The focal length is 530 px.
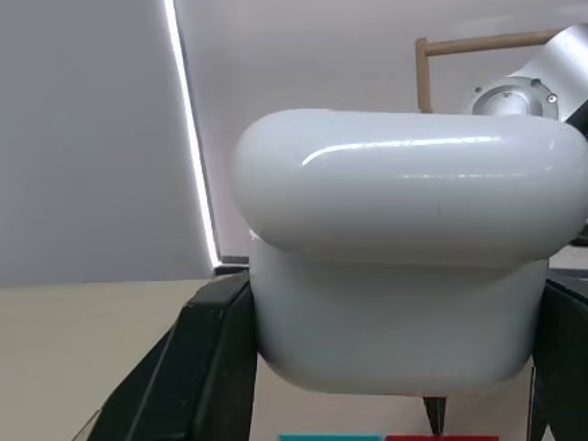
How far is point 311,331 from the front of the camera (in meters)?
0.088

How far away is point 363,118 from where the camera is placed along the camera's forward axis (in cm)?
7.7

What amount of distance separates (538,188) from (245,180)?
40 mm

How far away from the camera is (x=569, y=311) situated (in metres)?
0.078

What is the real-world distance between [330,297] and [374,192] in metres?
0.022

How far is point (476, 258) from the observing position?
0.243ft

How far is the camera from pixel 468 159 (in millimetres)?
70

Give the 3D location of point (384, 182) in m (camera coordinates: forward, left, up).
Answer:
(0.071, -0.012, 0.005)

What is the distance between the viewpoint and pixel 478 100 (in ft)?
1.012

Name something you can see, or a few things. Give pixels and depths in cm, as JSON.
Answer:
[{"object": "case", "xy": [401, 266], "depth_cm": 8.1}]

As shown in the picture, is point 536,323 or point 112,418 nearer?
point 112,418

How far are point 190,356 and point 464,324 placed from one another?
4.3 centimetres

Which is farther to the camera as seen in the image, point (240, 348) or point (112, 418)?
point (240, 348)

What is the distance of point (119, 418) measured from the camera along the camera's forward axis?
0.063m

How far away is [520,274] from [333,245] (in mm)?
30

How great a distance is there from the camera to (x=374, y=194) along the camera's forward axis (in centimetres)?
7.1

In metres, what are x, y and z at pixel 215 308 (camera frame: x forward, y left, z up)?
(0.082, 0.012, -0.014)
